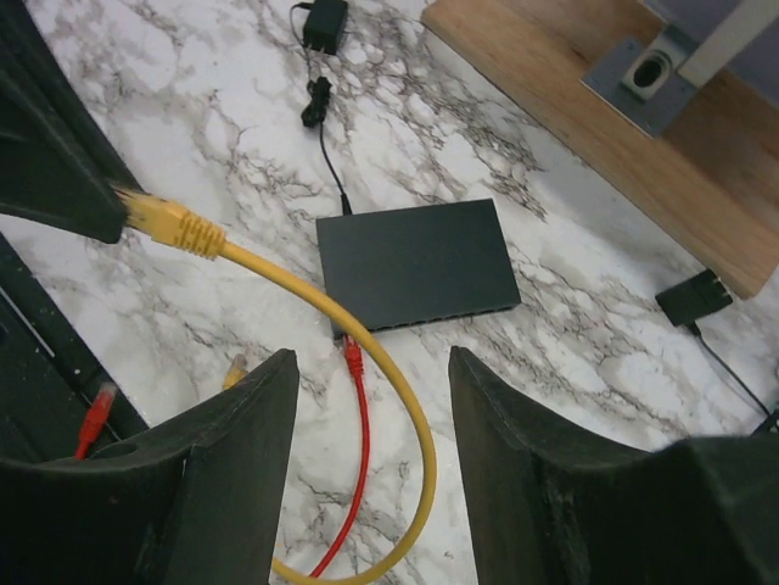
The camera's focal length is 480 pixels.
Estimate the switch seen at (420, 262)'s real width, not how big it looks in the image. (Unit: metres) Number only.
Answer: 0.100
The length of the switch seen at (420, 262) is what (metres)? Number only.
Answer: 0.159
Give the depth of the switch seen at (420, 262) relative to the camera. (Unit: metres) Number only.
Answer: 0.399
